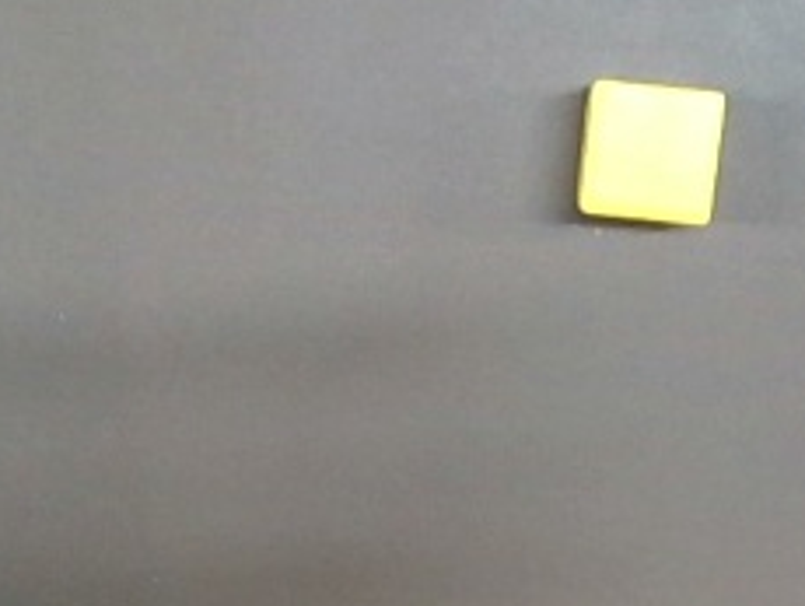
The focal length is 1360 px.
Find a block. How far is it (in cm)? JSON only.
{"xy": [652, 155], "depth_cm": 52.7}
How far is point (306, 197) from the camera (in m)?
0.566
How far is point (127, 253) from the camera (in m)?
0.572
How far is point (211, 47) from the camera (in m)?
0.550
